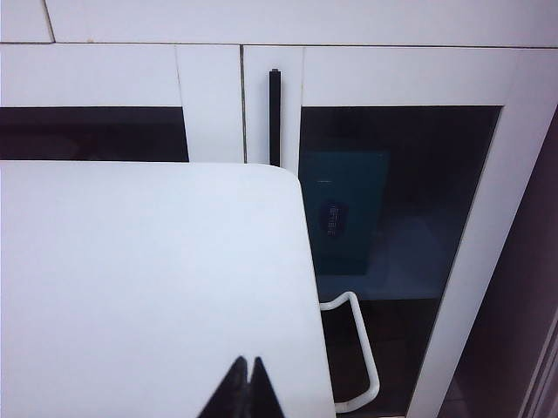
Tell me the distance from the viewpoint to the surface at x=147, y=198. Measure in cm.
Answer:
37.1 centimeters
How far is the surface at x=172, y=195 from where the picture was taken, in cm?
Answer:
37.9 centimeters
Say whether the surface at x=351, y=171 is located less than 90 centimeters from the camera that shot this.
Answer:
yes
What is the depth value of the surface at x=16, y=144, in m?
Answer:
0.489 meters
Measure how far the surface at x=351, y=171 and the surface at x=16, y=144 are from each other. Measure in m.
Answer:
0.426 meters
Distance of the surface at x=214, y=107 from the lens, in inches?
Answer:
18.8 inches
